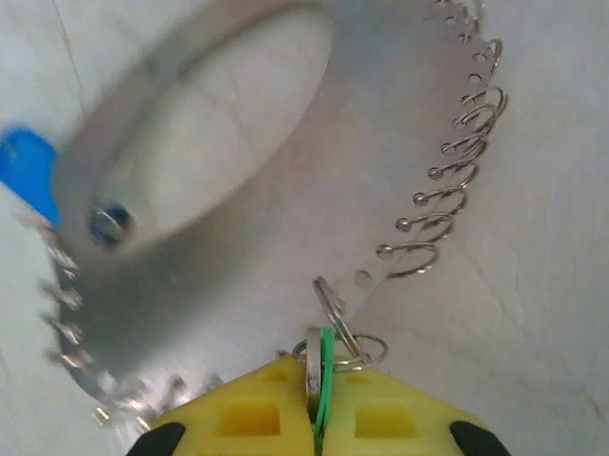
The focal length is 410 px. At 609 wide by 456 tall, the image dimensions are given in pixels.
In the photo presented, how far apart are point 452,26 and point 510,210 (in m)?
0.07

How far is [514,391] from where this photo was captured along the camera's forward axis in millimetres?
142

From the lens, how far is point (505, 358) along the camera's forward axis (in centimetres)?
14.3

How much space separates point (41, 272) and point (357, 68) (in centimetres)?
13.8

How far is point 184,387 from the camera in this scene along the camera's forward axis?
128mm

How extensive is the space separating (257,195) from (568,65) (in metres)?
0.13

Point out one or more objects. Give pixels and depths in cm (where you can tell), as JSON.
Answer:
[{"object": "tiny mint-green-headed key", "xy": [323, 386], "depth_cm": 7.2}, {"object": "pale desk", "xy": [566, 287], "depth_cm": 14.7}, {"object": "small blue-headed key", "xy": [23, 172], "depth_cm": 14.2}, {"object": "large grey metal band-like keyring", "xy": [295, 245]}]

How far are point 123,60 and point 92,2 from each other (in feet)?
0.09

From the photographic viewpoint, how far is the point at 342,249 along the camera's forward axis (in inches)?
5.65

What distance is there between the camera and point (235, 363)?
131 mm

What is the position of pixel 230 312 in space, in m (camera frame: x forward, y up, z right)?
(0.136, -0.028, -0.024)

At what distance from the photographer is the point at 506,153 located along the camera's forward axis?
0.503 ft

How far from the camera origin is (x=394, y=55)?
0.16 meters

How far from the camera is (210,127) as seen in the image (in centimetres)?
15.4

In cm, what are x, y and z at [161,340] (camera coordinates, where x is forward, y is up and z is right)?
(13.1, -3.6, -4.6)
